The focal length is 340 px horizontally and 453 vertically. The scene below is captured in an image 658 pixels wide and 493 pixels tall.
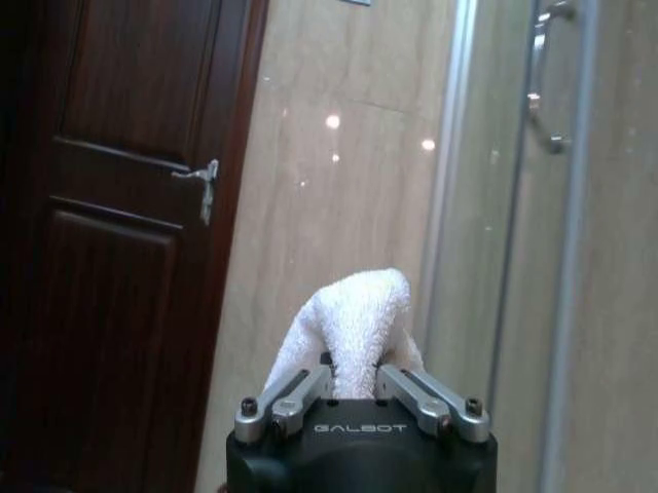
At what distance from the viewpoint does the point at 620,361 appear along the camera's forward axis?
0.833 meters

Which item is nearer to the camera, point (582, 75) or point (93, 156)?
point (582, 75)

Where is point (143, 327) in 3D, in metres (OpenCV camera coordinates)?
(-0.573, 0.169, 1.000)

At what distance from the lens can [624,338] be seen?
83.6cm

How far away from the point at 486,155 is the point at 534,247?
499mm

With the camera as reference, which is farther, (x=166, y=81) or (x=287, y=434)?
(x=166, y=81)

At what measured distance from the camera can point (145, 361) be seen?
3.272 feet

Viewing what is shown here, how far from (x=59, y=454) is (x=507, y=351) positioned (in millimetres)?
1243

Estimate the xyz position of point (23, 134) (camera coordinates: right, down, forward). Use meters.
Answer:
(-0.959, -0.274, 1.026)

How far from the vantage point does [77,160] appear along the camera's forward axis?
102.4cm

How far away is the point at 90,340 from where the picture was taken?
3.279ft

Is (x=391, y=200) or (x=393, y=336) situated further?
(x=391, y=200)

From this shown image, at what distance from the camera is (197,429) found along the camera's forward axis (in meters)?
0.863

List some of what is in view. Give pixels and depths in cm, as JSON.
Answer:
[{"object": "towel", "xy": [350, 325], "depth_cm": 19.2}]

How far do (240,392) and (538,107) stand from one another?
809 mm

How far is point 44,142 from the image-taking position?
1026 millimetres

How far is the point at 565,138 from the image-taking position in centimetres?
44.2

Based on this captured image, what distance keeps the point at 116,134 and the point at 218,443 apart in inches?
30.09
